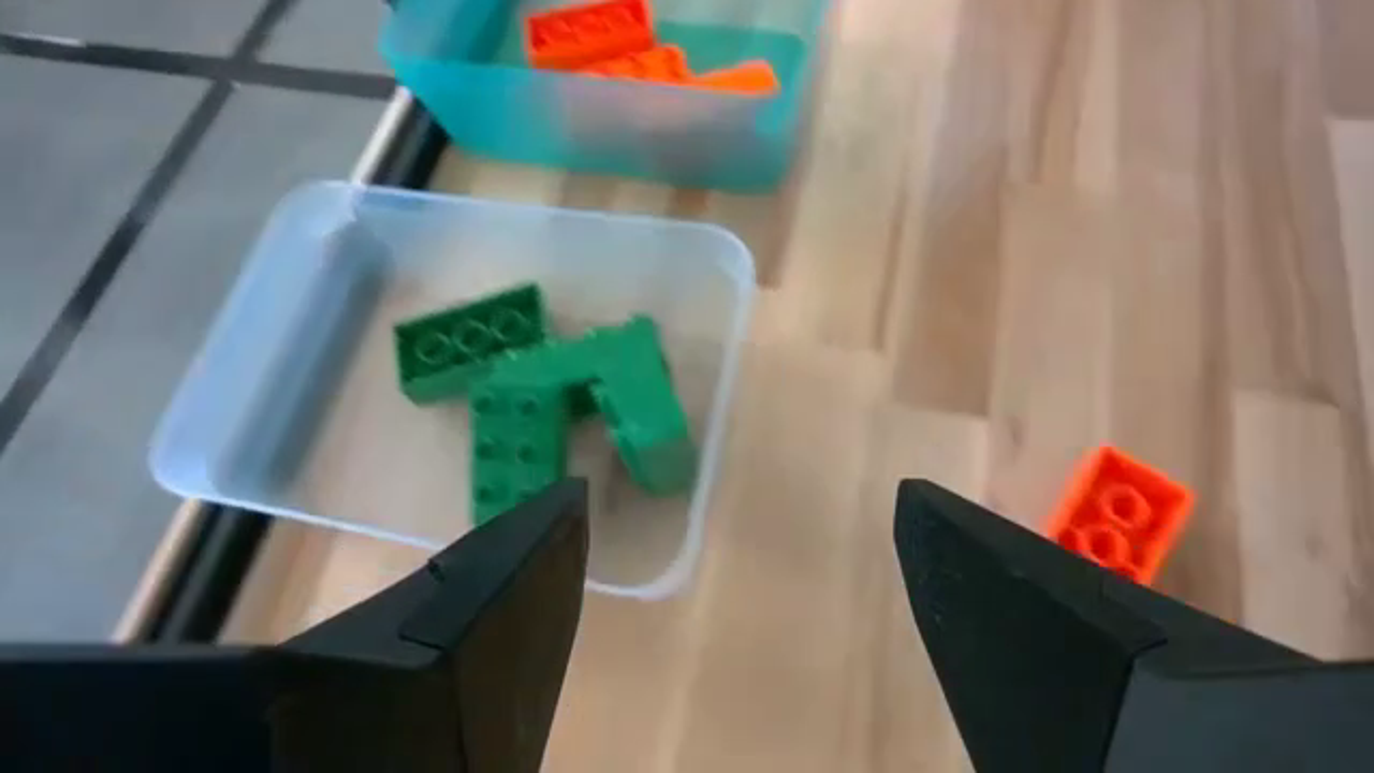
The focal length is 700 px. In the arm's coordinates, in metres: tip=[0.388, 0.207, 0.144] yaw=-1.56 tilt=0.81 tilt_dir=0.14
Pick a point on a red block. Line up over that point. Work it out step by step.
Red block: pixel (1119, 518)
Where the gripper would land: (781, 633)
Offset right in the picture ~ 0.117 m
Offset up in the picture ~ 0.033 m
Picture right, in the arm's axes = (cos(yaw), sin(yaw)) = (cos(-1.56), sin(-1.56)) = (0.011, -1.000)
Picture up, in the arm's axes = (-sin(yaw), cos(yaw)) = (1.000, 0.011)
Move = offset right * picture right + offset up * picture up = 0.117 * (0.011, -1.000) + 0.033 * (1.000, 0.011) = (0.034, -0.117) m
Target = tip + move = (0.388, 0.207) + (0.034, -0.117) = (0.422, 0.090) m
Length of the move = sqrt(0.034**2 + (-0.117)**2) = 0.122 m
Lined up before the move (within 0.02 m)? 0.122 >= 0.02, so no
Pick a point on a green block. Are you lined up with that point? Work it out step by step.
Green block: pixel (451, 342)
Where the gripper would land: (781, 633)
Offset right in the picture ~ -0.128 m
Offset up in the picture ~ 0.112 m
Picture right, in the arm's axes = (cos(yaw), sin(yaw)) = (cos(-1.56), sin(-1.56)) = (0.011, -1.000)
Picture up, in the arm's axes = (-sin(yaw), cos(yaw)) = (1.000, 0.011)
Move = offset right * picture right + offset up * picture up = -0.128 * (0.011, -1.000) + 0.112 * (1.000, 0.011) = (0.111, 0.129) m
Target = tip + move = (0.388, 0.207) + (0.111, 0.129) = (0.499, 0.336) m
Length of the move = sqrt(0.111**2 + 0.129**2) = 0.170 m
Lined up (within 0.02 m)? 0.170 >= 0.02, so no
